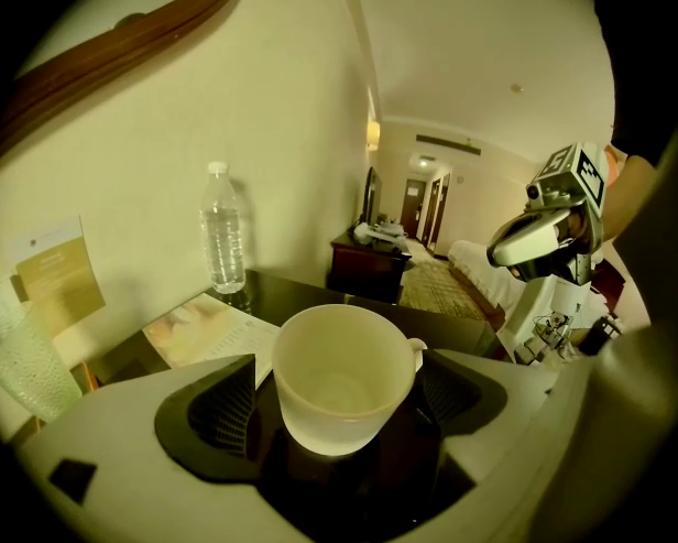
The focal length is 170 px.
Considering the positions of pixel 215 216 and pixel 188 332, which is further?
pixel 215 216

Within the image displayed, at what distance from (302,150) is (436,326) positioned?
658 millimetres

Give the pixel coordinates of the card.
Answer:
(55, 269)

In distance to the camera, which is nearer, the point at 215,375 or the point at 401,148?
the point at 215,375

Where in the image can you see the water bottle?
(223, 231)

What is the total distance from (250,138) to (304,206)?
0.344m

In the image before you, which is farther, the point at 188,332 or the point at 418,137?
the point at 418,137

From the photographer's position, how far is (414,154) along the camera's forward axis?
3047 millimetres

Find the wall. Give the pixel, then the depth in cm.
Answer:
(276, 126), 35.7 cm

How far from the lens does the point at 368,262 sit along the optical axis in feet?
3.350

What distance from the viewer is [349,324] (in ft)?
0.377

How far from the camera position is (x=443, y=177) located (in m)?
3.199

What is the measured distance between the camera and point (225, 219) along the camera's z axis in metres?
0.235

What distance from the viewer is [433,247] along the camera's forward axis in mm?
3562

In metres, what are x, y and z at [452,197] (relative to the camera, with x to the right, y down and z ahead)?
(2.484, -1.618, 3.050)

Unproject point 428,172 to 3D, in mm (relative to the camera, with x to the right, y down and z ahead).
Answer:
(2174, -2411, 3409)

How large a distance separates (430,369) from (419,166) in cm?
451.6

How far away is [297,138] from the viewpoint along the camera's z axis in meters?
0.465

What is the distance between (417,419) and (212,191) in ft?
1.303

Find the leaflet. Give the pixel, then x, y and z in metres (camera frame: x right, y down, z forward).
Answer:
(200, 329), at (-0.176, 0.074, 0.169)

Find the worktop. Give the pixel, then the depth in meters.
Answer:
[321,296], 0.310 meters

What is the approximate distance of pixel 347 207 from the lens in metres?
1.296
